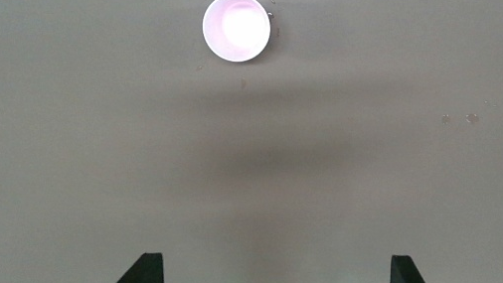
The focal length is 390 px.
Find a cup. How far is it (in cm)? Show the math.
Position in the image: (237, 28)
Edge pixels: (202, 27), (269, 27)
Apparent size = 269 − 202 = 67 px
Physical size ≈ 7.7 cm
Distance from the camera = focal length × physical size / apparent size = 390 × 7.7 / 67 = 44.8 cm
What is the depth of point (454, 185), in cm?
60.1
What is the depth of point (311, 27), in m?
0.52
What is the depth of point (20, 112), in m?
0.54
